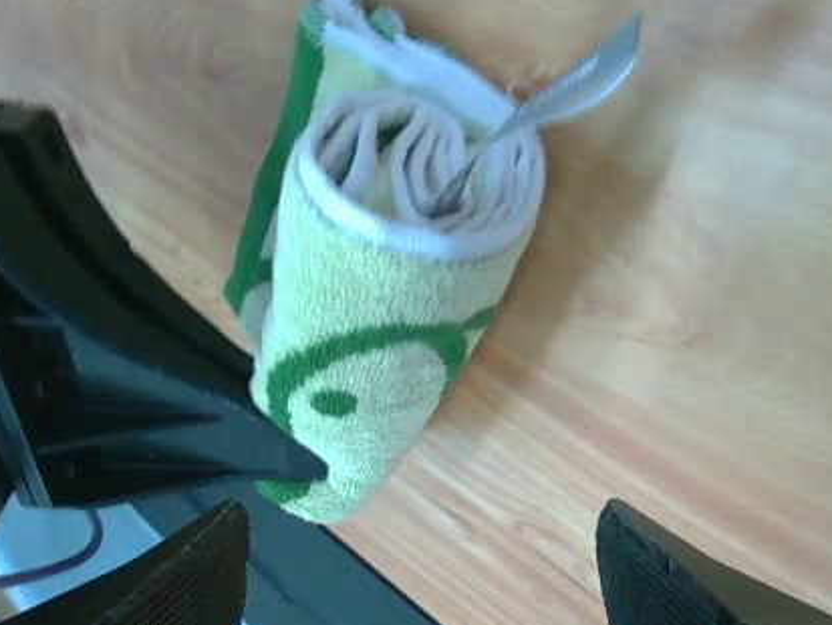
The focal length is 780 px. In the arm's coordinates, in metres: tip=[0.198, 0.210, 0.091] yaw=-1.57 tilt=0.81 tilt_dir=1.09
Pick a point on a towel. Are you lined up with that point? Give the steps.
Towel: pixel (365, 297)
Where the gripper would land if it went straight down: (633, 378)
Error right in the image: about -0.038 m
Error up in the image: about 0.028 m
Image right, in the arm's axes = (cos(yaw), sin(yaw)) = (cos(-1.57), sin(-1.57)) = (0.001, -1.000)
Image up, in the arm's axes = (-sin(yaw), cos(yaw)) = (1.000, 0.001)
Move = error right * image right + error up * image up = -0.038 * (0.001, -1.000) + 0.028 * (1.000, 0.001) = (0.028, 0.038) m
New position = tip + move = (0.198, 0.210) + (0.028, 0.038) = (0.226, 0.248) m
Length of the move = sqrt(0.028^2 + 0.038^2) = 0.047 m
Lined up (within 0.02 m)? 0.047 >= 0.02, so no
